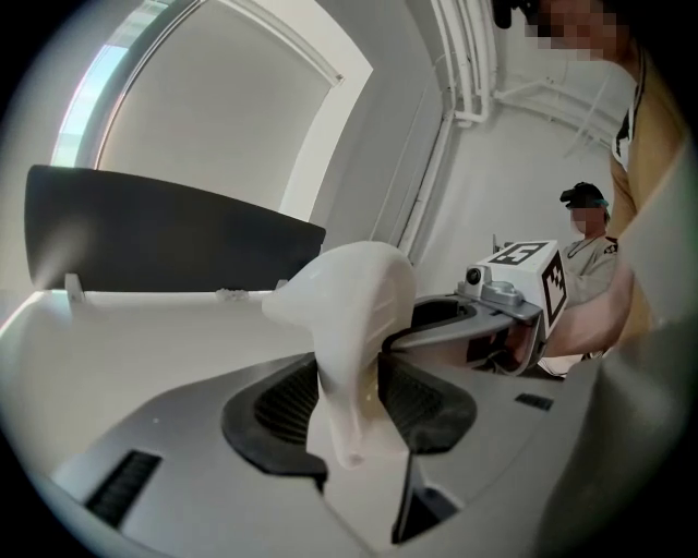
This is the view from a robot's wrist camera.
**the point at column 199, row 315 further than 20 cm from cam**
yes

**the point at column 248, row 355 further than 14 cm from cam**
yes

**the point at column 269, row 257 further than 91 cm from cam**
no

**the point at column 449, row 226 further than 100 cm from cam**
yes

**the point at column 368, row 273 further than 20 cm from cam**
no

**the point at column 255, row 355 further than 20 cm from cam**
yes

